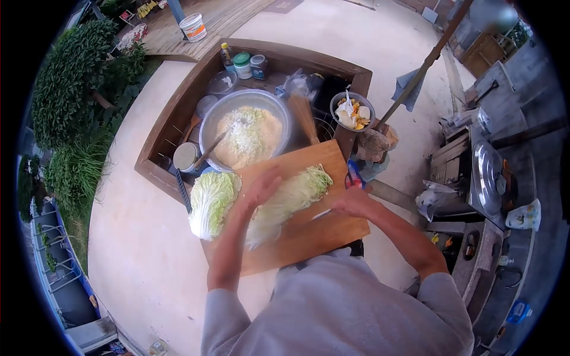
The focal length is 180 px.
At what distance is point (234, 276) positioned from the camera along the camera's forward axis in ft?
1.224

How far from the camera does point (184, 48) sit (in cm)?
193.2

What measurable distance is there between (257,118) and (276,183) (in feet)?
1.368

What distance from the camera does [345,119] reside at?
25.30 inches

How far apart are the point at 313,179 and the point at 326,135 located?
354 mm

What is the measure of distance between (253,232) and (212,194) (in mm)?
189

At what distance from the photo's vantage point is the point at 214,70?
0.875m

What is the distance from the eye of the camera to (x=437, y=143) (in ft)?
5.873

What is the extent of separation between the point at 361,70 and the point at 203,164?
90.6 cm

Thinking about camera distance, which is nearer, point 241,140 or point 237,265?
point 237,265

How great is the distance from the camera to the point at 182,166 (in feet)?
2.134

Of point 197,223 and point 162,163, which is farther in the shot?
point 162,163

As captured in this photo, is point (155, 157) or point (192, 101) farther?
point (192, 101)

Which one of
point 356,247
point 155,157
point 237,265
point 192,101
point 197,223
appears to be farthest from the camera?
point 192,101

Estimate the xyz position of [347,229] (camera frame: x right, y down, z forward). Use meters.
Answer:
(0.167, 0.181, 0.596)

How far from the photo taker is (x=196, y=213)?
1.779 ft

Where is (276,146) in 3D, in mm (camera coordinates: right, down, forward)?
(-93, -128, 769)

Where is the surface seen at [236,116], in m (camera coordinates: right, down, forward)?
(-0.293, -0.287, 0.802)

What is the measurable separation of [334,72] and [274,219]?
793mm

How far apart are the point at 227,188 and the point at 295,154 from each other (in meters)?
0.265

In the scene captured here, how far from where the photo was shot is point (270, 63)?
1000 millimetres

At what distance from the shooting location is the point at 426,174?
168.8cm

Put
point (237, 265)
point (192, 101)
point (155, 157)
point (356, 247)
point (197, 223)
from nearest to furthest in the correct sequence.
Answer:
point (237, 265), point (197, 223), point (356, 247), point (155, 157), point (192, 101)
